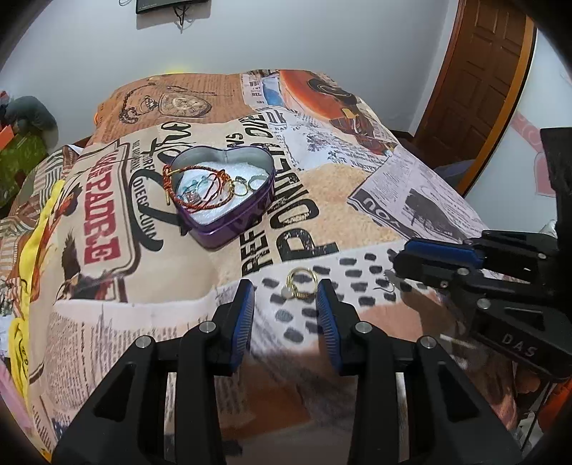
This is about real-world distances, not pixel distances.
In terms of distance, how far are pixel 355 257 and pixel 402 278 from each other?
0.122 ft

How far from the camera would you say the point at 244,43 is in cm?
89.9

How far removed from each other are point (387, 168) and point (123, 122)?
0.508m

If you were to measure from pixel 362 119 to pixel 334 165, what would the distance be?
387 mm

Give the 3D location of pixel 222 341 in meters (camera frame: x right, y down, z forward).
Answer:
(-0.024, 0.041, 0.072)

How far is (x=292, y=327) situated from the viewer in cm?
11.4

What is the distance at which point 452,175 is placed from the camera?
1.205 m

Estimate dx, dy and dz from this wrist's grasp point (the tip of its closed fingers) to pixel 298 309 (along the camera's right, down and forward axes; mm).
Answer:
(7, 11, -8)

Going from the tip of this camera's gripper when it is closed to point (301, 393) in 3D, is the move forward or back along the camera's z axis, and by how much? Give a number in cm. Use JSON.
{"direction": "back", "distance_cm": 4.4}

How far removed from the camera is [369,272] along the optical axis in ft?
0.471

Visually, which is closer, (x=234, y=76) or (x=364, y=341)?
(x=364, y=341)

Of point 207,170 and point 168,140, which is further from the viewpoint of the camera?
point 168,140

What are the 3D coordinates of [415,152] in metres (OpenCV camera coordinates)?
(1.214, -0.733, 1.718)

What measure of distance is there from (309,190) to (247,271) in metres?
0.094

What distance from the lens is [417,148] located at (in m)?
1.786

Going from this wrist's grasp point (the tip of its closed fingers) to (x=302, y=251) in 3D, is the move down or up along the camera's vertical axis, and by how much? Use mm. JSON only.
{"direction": "up", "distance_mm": 20}

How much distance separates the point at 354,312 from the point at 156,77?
0.746 metres

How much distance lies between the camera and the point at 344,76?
4.112 feet

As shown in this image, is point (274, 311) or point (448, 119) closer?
point (274, 311)

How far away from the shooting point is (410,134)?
1837mm

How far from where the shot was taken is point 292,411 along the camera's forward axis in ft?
0.257

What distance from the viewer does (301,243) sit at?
6.07 inches

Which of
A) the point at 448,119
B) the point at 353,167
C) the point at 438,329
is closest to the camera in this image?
the point at 438,329

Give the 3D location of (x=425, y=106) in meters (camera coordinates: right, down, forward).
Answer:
(1.312, -1.170, 1.527)

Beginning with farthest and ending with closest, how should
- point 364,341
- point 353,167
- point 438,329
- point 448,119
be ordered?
point 448,119 → point 353,167 → point 438,329 → point 364,341

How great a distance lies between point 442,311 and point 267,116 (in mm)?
368

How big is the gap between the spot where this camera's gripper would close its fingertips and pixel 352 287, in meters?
0.043
